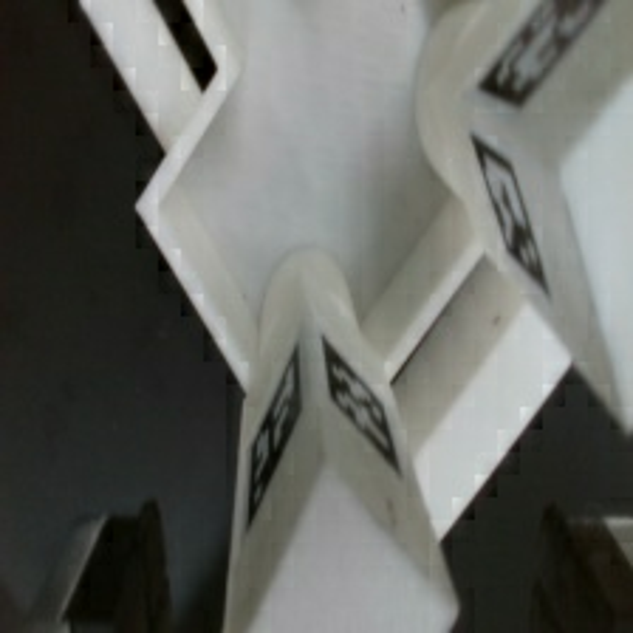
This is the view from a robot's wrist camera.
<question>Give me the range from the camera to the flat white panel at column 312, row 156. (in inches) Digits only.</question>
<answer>5.9</answer>
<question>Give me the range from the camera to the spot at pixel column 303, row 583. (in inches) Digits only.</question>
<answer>3.0</answer>
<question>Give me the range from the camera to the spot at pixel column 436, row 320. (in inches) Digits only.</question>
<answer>6.4</answer>
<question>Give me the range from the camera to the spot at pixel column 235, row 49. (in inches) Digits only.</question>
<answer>5.0</answer>
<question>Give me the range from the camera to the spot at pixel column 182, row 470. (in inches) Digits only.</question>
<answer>6.7</answer>
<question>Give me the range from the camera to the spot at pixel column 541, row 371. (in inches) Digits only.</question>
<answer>5.6</answer>
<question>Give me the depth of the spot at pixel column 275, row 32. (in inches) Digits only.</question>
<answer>5.5</answer>
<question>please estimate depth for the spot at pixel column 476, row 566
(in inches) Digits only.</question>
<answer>7.5</answer>
